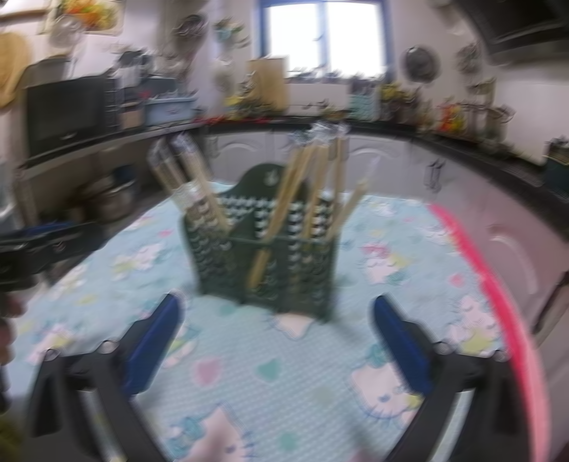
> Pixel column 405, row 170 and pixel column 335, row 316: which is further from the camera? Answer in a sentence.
It's pixel column 405, row 170.
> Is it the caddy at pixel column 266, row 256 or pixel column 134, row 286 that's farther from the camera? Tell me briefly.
Pixel column 134, row 286, I'd say.
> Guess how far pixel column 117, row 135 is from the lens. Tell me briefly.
Looks like 761 millimetres.
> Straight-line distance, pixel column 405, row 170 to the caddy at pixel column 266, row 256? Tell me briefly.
Somewhere around 1264 millimetres.
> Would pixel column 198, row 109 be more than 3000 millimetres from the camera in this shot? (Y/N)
N
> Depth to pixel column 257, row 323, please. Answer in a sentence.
I'd say 261 millimetres.
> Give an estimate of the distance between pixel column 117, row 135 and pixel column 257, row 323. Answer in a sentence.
My estimate is 983 millimetres.
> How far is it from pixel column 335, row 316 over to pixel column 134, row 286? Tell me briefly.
Close to 295 millimetres.
